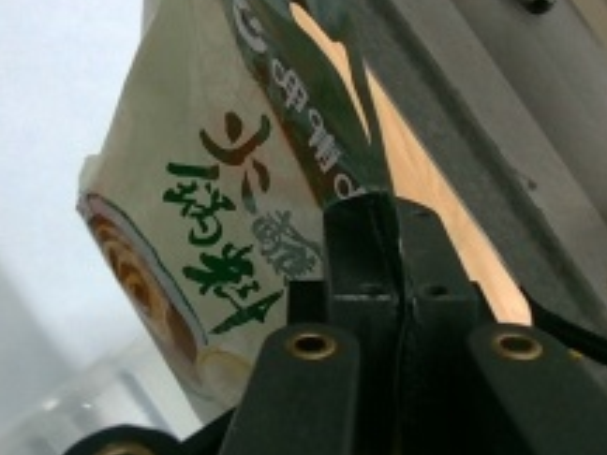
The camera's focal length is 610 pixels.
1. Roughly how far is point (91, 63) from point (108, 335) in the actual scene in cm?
16.5
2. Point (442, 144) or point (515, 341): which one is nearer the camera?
point (515, 341)
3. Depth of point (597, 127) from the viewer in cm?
171.1
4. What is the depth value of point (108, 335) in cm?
32.3
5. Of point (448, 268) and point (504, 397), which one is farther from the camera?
point (448, 268)
